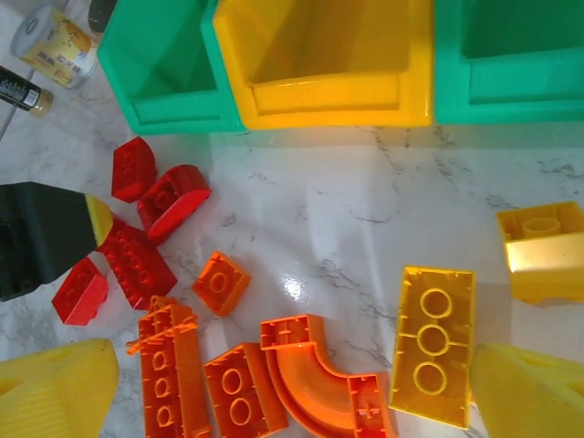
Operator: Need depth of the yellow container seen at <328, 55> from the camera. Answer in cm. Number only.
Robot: 25.7
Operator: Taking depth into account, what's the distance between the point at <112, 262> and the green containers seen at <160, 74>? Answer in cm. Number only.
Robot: 16.1
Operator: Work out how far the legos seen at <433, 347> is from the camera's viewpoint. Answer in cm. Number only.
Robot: 15.6
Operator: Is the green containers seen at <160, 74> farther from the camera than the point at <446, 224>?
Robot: Yes.
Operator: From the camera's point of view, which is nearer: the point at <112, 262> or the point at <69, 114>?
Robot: point at <112, 262>
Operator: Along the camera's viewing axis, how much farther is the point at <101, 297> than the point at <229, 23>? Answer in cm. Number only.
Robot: 8.9
